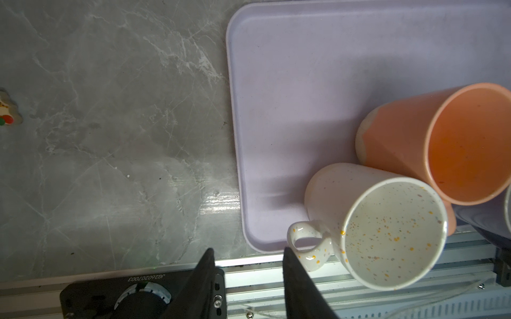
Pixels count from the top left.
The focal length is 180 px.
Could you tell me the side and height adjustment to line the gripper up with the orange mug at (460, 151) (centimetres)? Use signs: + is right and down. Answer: 21.0, -1.3
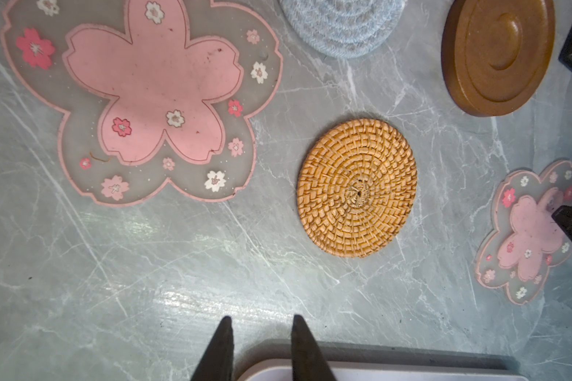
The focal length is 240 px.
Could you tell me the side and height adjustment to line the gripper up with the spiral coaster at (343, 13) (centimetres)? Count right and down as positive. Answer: 5.4, -11.4
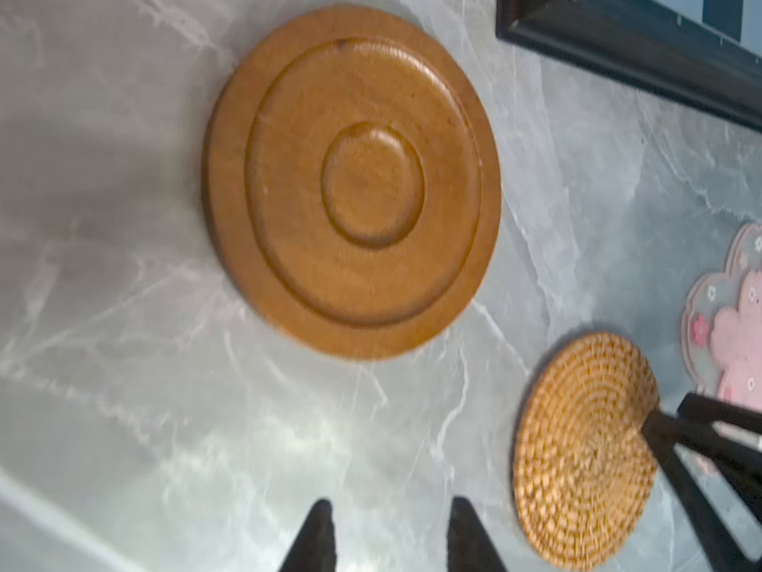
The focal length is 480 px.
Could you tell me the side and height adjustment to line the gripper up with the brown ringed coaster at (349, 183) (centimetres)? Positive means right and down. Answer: -1.5, -3.6
